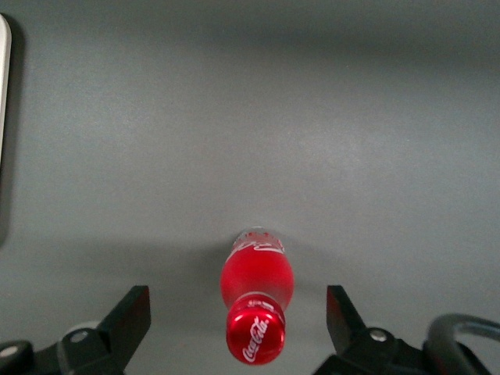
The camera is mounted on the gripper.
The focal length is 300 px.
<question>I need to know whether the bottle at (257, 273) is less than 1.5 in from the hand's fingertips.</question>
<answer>yes</answer>
